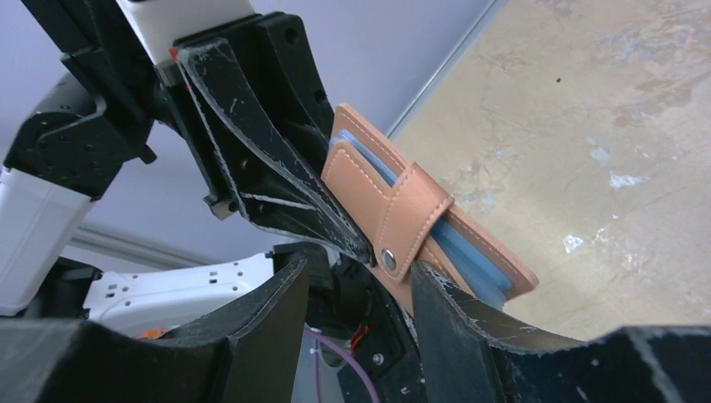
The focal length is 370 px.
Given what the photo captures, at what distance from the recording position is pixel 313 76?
18.6 centimetres

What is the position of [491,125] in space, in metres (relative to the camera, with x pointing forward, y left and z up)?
(0.463, -0.165, 0.103)

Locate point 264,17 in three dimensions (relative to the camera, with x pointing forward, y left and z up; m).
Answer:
(0.178, 0.048, 0.093)

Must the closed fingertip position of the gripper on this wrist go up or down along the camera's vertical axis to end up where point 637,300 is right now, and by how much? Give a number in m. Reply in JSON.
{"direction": "down", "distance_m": 0.048}

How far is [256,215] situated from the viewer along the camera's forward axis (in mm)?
207

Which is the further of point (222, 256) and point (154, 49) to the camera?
point (222, 256)

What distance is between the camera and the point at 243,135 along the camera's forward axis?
0.538 feet

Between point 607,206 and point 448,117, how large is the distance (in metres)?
0.263

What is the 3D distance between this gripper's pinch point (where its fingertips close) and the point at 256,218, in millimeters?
86

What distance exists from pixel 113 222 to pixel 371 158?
2.147 ft

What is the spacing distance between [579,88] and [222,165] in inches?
14.98

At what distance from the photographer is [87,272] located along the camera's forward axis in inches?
15.37

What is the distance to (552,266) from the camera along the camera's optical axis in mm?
342

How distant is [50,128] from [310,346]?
0.443 m

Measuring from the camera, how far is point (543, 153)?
1.288 ft

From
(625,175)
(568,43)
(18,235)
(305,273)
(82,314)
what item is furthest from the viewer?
(568,43)

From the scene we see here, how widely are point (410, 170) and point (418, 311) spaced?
51mm

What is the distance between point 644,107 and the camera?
33.1cm

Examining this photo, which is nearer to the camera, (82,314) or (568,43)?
(82,314)

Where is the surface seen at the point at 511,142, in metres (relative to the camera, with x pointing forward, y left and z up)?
(0.431, -0.178, 0.076)

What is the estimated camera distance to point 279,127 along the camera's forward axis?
192 mm

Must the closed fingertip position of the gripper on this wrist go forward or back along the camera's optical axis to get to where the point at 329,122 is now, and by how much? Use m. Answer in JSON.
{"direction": "forward", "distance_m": 0.038}

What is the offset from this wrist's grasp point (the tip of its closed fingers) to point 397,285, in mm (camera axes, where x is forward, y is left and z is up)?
(22, -18, -10)

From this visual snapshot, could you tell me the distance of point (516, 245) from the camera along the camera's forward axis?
0.379 m

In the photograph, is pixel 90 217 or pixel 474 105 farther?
pixel 90 217

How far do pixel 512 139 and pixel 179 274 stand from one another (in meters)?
0.415

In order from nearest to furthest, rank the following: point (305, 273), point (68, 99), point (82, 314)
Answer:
point (305, 273) < point (68, 99) < point (82, 314)
